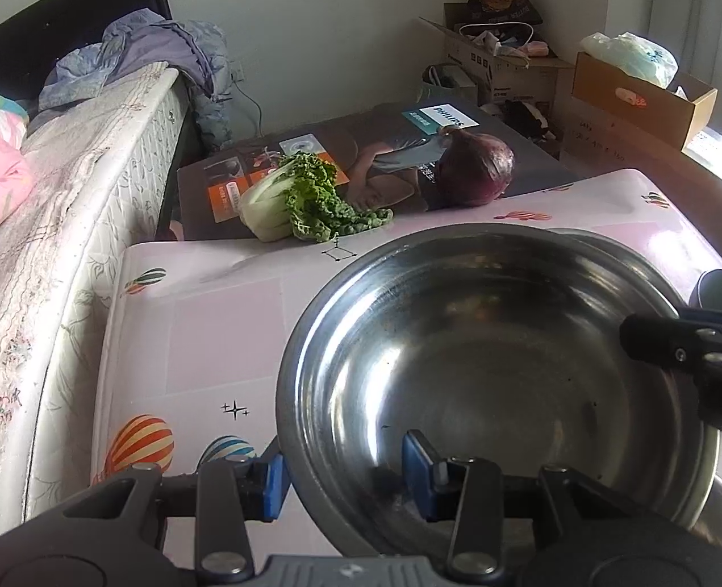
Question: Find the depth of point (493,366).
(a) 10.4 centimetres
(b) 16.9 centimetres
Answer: (b) 16.9 centimetres

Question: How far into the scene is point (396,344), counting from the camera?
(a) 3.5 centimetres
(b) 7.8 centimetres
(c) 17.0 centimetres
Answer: (c) 17.0 centimetres

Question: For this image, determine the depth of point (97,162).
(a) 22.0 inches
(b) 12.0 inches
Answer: (a) 22.0 inches

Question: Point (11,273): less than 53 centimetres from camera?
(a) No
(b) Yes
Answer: (b) Yes

